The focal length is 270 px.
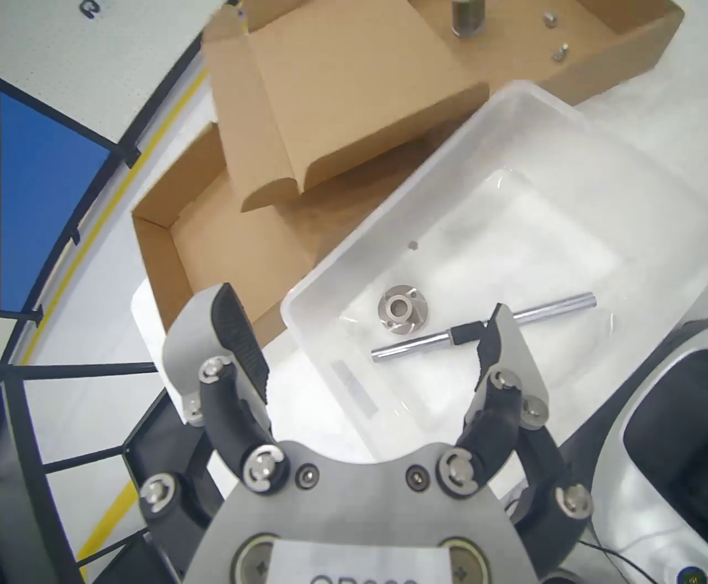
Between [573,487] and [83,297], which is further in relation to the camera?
[83,297]

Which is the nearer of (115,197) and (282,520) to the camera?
(282,520)

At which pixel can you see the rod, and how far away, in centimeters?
(416,344), 29.0 centimeters

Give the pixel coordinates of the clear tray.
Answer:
[386, 212]

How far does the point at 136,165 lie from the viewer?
159.0 centimetres

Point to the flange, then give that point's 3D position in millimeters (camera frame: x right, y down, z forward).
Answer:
(403, 313), at (59, 21, 294)

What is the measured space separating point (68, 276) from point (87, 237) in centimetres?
33.9

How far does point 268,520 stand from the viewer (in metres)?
0.053

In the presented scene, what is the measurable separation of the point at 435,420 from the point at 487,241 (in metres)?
0.200

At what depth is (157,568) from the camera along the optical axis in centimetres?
108.9

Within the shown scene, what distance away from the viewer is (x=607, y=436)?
0.451 m

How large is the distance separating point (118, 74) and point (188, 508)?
2.231m

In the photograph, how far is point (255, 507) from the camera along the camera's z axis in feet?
0.180

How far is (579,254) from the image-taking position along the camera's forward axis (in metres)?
0.250

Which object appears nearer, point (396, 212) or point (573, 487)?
point (573, 487)

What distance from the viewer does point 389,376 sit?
30.2cm

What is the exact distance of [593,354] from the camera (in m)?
0.235

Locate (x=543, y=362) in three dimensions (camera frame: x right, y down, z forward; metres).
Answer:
(0.188, 0.067, 0.251)

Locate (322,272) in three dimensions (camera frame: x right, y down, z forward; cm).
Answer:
(-2.7, -2.1, 26.4)

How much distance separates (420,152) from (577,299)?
217 mm
